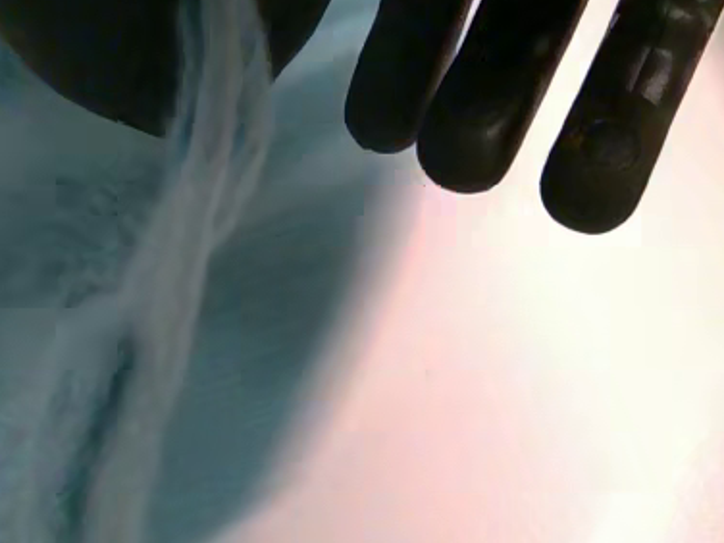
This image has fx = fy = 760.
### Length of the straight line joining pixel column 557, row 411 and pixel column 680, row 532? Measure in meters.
Just about 0.106 meters.

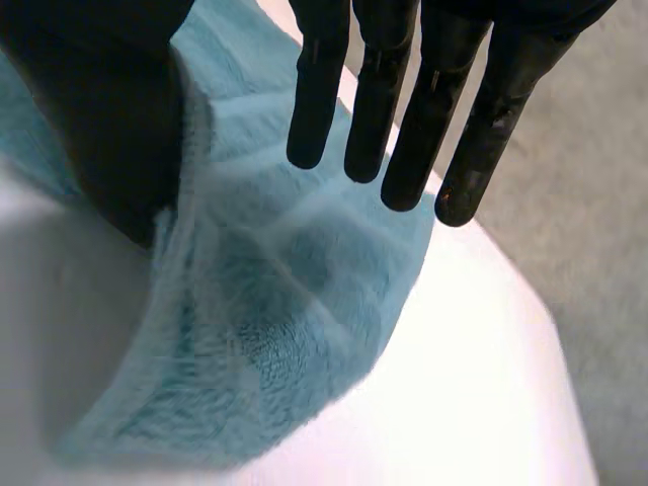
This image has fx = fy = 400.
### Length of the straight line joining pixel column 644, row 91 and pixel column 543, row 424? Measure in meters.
Just about 0.421 meters.

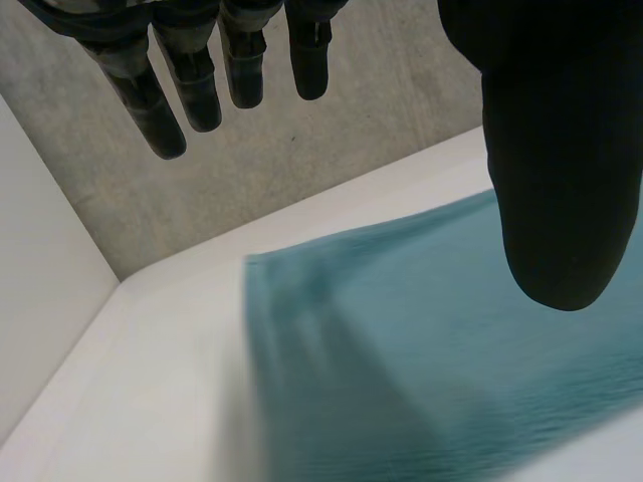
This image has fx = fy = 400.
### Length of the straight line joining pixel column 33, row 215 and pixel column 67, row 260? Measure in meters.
Just about 0.071 meters.

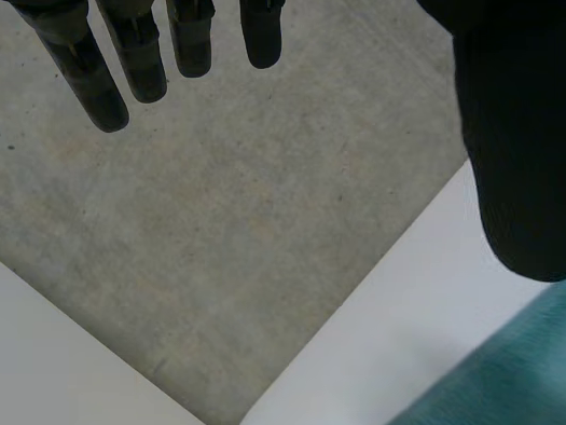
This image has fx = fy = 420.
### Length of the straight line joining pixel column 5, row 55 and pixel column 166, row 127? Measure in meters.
Just about 0.220 meters.

